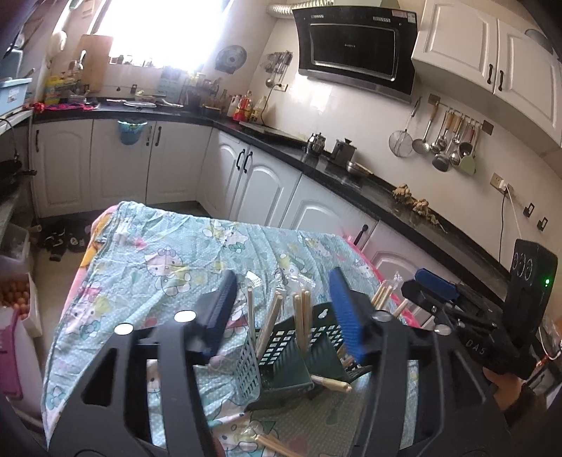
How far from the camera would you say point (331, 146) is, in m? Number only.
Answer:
1.388
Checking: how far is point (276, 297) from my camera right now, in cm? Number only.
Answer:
15.4
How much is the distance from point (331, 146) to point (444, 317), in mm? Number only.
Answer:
1417
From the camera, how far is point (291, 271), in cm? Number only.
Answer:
50.3
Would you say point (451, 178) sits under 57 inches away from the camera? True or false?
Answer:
True
